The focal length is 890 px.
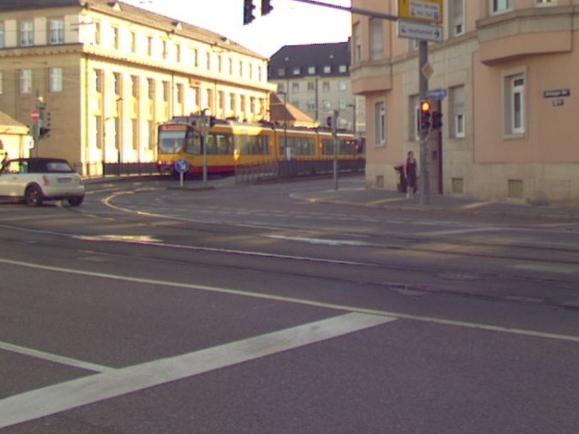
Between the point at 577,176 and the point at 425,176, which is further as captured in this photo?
the point at 425,176

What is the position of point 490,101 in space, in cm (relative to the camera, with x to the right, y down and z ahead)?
(629, -353, 2765)

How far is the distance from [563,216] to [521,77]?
450 centimetres

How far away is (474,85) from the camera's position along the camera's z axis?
2872 centimetres

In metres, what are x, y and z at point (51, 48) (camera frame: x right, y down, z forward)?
(-19.12, -13.22, 70.79)

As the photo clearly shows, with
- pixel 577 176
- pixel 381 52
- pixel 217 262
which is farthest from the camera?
pixel 381 52

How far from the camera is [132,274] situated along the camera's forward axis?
11.3 meters

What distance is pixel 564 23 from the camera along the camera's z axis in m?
24.0

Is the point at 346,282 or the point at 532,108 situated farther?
the point at 532,108

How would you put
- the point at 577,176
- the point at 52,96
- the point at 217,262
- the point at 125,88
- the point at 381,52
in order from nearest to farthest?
the point at 217,262 < the point at 577,176 < the point at 381,52 < the point at 52,96 < the point at 125,88

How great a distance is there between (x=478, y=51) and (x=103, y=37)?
5014 centimetres

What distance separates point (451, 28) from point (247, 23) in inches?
255

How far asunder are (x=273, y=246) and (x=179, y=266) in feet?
10.2

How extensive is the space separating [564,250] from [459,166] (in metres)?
16.0

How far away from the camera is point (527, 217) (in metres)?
23.4

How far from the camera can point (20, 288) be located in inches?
403

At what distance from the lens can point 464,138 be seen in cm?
3006

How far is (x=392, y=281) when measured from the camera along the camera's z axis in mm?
10331

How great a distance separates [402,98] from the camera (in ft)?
114

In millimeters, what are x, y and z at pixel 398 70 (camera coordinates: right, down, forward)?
(4332, -5645, 35013)

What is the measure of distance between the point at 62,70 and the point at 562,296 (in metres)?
65.2

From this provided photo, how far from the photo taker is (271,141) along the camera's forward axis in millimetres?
62658

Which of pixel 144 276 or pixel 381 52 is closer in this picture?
pixel 144 276
